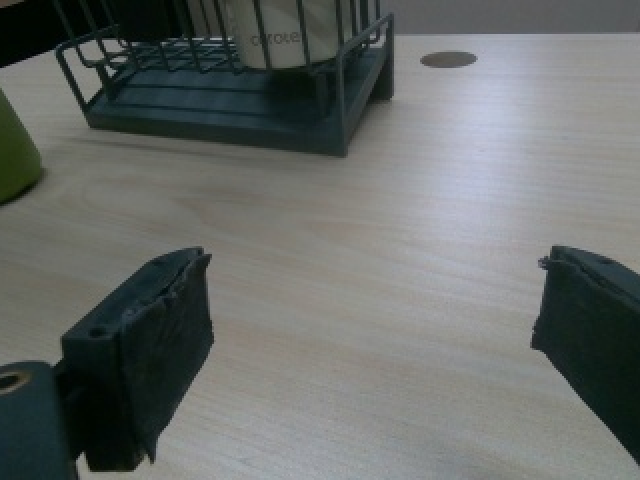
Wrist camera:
<question>Could you estimate how far the table at (473,201) is from the camera?</question>
<answer>about 0.234m</answer>
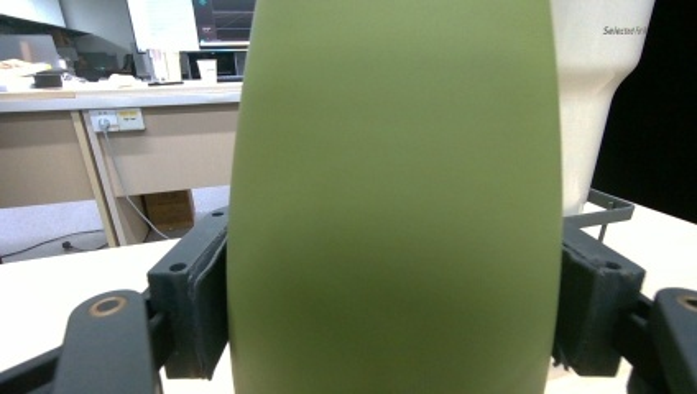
<question>Could you estimate how far the green bottle at (395,204) is from the camera?</question>
<answer>about 0.058m</answer>
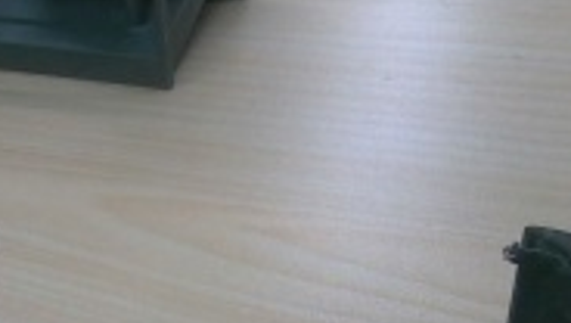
<question>Could you estimate how far the spot at (268,17) is from the camera?</question>
<answer>about 0.336m</answer>
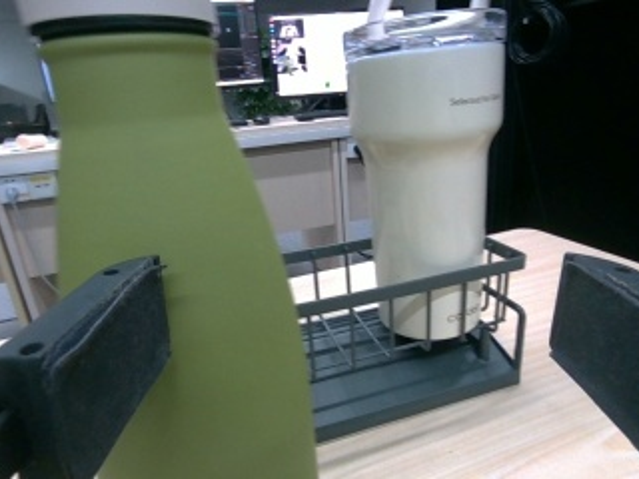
<question>Could you estimate how far the bottle at (178,250) is from the camera?</question>
<answer>about 0.105m</answer>
